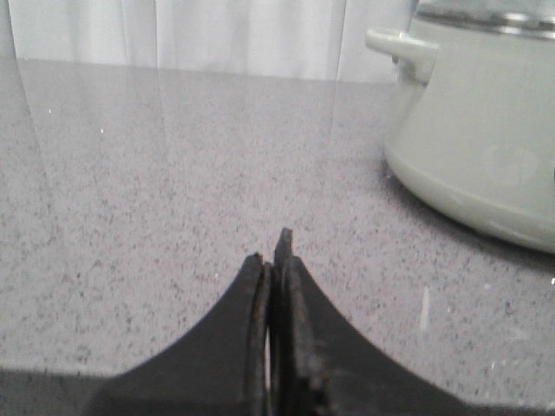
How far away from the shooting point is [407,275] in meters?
0.257

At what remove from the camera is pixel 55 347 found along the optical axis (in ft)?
0.639

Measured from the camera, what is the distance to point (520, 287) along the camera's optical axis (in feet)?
0.828

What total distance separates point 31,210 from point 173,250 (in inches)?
4.59

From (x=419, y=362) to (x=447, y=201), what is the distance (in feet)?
0.412

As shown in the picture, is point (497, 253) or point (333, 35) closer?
point (497, 253)

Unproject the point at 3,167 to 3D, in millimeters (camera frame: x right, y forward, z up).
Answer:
(-233, 365, 18)

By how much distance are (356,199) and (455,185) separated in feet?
0.278

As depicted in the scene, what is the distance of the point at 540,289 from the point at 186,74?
0.634 m

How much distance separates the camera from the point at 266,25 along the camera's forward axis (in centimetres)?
73.4

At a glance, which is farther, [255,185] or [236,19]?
[236,19]

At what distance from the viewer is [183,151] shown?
1.382ft

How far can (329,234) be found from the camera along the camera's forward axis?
29.4 centimetres

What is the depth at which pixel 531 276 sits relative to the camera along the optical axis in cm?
26.3

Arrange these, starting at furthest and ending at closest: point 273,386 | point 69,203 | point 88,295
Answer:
1. point 69,203
2. point 88,295
3. point 273,386

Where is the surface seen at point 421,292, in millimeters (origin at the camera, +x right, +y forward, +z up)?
(82, 243, -59)

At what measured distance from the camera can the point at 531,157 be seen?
9.61 inches

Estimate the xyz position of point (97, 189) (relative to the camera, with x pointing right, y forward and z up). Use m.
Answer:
(-0.142, 0.337, 0.000)

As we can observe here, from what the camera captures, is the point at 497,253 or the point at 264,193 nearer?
the point at 497,253

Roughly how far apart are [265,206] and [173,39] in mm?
538

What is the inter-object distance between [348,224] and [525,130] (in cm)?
12.6

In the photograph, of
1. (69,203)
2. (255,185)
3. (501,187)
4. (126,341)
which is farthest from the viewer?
(255,185)

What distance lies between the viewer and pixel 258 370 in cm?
8.1
